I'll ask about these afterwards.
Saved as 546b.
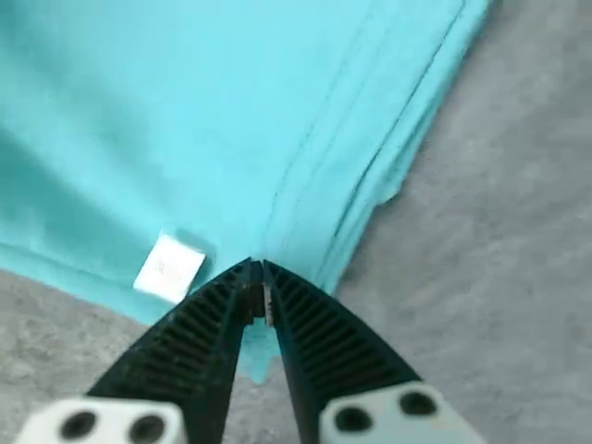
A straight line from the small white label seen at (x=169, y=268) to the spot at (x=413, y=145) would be 9 cm long.
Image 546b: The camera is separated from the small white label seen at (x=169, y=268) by 15 cm.
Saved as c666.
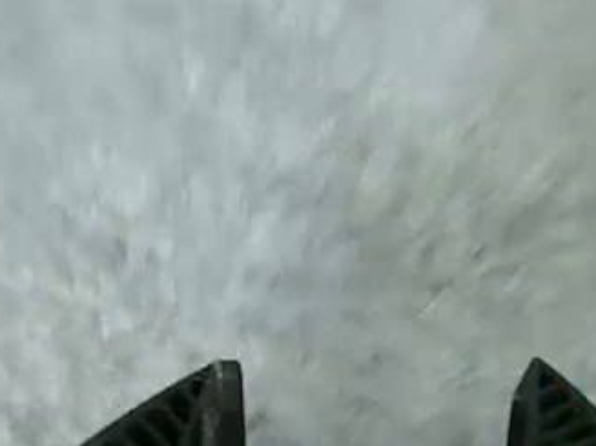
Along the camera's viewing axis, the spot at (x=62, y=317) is 16 cm out.
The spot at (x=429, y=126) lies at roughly 17 cm from the camera.
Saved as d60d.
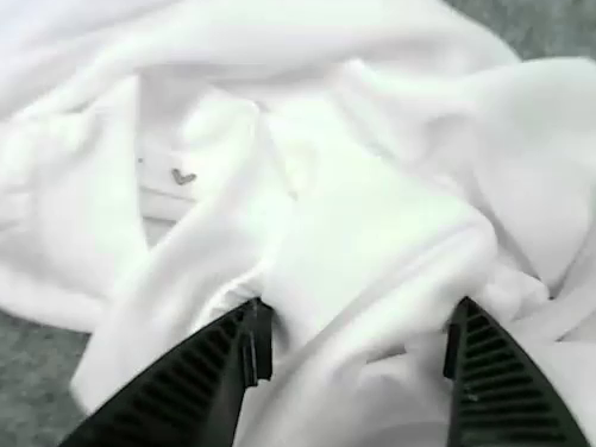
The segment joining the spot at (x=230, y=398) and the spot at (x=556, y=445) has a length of 6 cm.
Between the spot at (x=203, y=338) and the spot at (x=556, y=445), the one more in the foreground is the spot at (x=556, y=445).
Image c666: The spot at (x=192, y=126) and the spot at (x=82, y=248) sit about 3 cm from each other.
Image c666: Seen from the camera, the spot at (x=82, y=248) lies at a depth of 16 cm.
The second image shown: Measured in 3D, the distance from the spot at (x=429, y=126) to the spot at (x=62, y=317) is 8 cm.
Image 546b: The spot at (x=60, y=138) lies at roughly 13 cm from the camera.
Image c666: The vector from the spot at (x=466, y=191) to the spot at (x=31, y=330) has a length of 9 cm.
